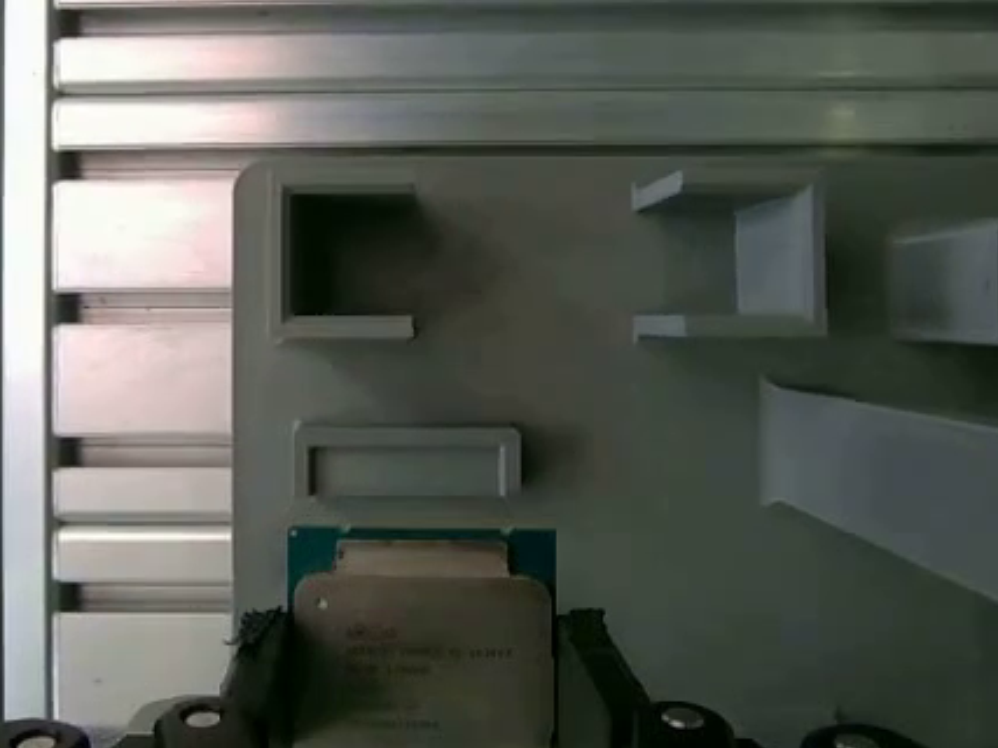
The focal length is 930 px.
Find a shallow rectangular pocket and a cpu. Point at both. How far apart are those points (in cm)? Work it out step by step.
Shallow rectangular pocket: at (407, 463), depth ≈ 23.9 cm
Cpu: at (419, 683), depth ≈ 15.0 cm
Offset across the image ≈ 1.8 cm
Depth offset = 23.9 - 15.0 = 8.9 cm
Straight-line distance = √(offset across the image² + depth offset²) = √(1.8² + 8.9²) = 9.1 cm
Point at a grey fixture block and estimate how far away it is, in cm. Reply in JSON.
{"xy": [629, 459], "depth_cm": 24.7}
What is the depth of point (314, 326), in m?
0.211
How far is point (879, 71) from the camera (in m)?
0.255
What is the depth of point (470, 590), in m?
0.150
